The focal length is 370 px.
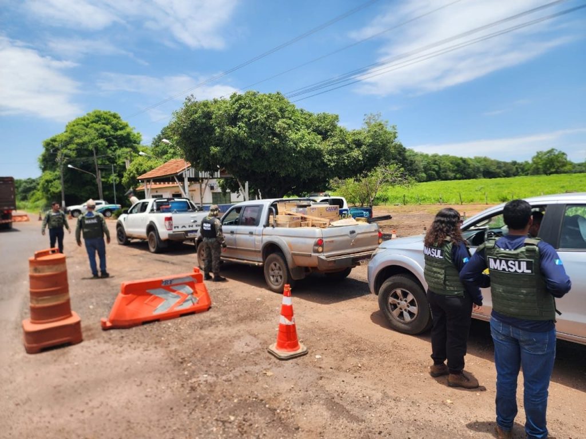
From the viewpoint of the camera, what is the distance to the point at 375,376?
4023mm

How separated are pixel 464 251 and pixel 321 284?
4850 millimetres

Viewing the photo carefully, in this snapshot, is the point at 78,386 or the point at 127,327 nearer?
the point at 78,386

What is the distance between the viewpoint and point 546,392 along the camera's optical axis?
2686 mm

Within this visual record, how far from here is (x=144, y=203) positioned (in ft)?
45.3

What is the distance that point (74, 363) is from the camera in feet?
14.4

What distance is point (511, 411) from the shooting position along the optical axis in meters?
2.87

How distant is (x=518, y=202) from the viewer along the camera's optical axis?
9.08 ft

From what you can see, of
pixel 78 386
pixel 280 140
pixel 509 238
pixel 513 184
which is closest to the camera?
pixel 509 238

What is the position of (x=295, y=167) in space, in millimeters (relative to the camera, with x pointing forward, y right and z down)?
(15156, 81, -2099)

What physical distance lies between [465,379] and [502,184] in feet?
245

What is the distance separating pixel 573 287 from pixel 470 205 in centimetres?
4007

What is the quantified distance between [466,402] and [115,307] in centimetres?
474

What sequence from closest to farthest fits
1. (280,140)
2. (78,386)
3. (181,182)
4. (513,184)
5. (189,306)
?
(78,386), (189,306), (280,140), (181,182), (513,184)

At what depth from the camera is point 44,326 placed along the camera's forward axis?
474 centimetres

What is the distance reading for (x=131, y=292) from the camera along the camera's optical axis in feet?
18.5

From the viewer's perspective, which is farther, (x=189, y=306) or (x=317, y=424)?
(x=189, y=306)

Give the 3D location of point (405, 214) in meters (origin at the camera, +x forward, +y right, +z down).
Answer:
(29.72, 8.94, -0.39)

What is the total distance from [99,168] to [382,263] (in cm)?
4746

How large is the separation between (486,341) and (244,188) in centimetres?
1491

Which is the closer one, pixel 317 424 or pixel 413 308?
pixel 317 424

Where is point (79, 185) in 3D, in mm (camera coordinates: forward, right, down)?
(46812, -26681, -4262)

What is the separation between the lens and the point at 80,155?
4597cm
